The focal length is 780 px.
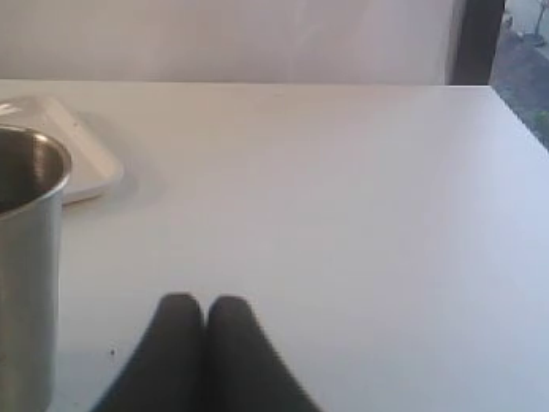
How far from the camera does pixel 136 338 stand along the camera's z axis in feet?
1.380

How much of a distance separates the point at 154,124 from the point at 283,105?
123 millimetres

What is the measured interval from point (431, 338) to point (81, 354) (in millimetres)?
188

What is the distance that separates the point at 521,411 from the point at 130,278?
0.727 ft

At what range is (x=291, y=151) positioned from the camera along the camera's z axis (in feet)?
2.062

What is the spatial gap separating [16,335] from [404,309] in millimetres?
227

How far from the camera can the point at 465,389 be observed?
40.8 centimetres

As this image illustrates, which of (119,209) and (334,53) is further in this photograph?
(334,53)

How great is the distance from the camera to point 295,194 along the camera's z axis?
568 millimetres

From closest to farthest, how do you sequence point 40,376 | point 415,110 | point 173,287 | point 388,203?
1. point 40,376
2. point 173,287
3. point 388,203
4. point 415,110

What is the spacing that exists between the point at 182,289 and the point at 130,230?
0.239ft

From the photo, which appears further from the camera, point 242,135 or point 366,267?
point 242,135

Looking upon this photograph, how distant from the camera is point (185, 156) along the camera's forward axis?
1.999ft

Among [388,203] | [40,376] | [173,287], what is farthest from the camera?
[388,203]

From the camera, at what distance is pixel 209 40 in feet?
2.407

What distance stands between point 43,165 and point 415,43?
0.497 m

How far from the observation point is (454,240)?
1.738 feet

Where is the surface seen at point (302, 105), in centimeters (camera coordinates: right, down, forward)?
(2.6, -9.1, 70.9)

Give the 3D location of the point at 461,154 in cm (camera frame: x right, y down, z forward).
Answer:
(14.8, -4.2, 64.1)

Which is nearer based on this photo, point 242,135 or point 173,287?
point 173,287

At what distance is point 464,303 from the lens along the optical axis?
0.469m

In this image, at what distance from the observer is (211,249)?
0.499m

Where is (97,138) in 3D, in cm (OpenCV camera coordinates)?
(-14.5, -5.5, 62.6)
